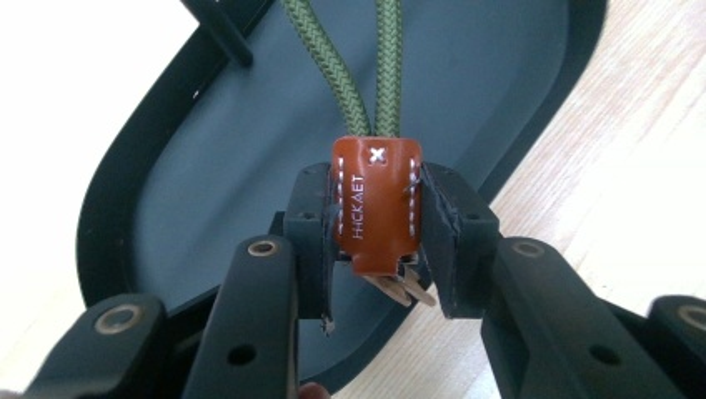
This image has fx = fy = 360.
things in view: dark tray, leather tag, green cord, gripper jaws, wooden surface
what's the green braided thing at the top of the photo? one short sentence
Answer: it's a looped piece of cord.
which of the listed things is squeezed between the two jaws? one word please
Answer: tag
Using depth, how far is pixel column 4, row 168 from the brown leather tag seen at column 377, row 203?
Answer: Roughly 0.22 m.
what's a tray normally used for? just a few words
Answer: holding or carrying things
